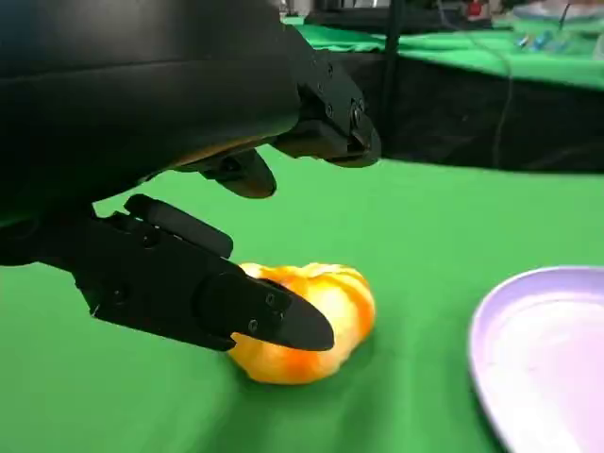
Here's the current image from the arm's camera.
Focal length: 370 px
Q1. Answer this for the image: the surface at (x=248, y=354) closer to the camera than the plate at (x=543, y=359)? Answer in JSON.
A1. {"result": true}

